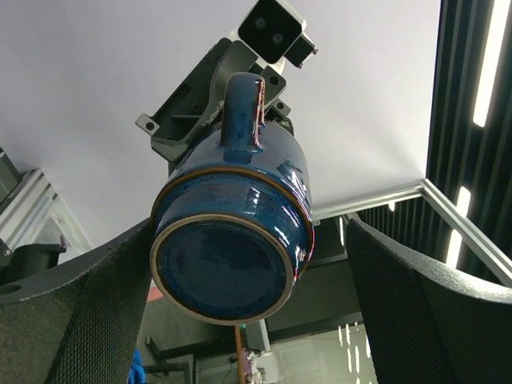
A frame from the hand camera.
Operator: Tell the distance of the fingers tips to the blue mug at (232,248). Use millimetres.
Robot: About 39 millimetres.
